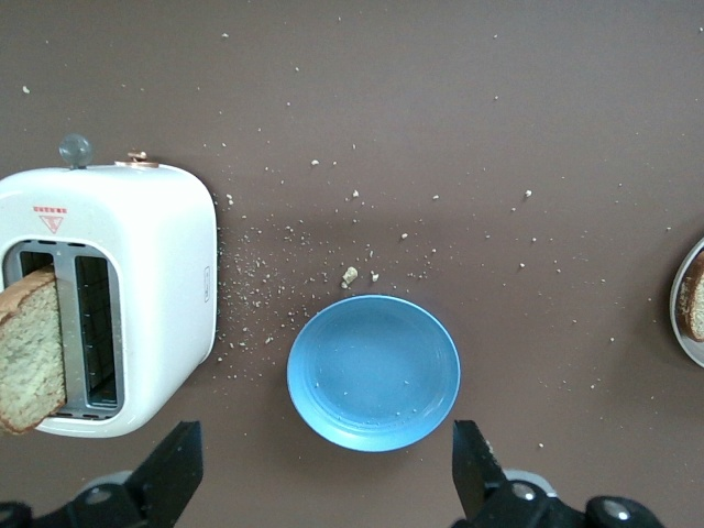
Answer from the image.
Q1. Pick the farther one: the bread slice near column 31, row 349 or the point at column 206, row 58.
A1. Of the bread slice near column 31, row 349 and the point at column 206, row 58, the more distant from the viewpoint is the point at column 206, row 58.

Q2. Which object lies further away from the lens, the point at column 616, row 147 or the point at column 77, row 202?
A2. Of the point at column 616, row 147 and the point at column 77, row 202, the more remote from the camera is the point at column 616, row 147.

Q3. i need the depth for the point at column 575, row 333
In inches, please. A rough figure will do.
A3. From where the picture was taken, the point at column 575, row 333 is about 20 inches away.

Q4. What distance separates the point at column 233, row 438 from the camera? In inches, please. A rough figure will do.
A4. The estimated depth of the point at column 233, row 438 from the camera is 21 inches.

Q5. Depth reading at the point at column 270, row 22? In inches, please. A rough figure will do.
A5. The picture puts the point at column 270, row 22 at a depth of 17 inches.

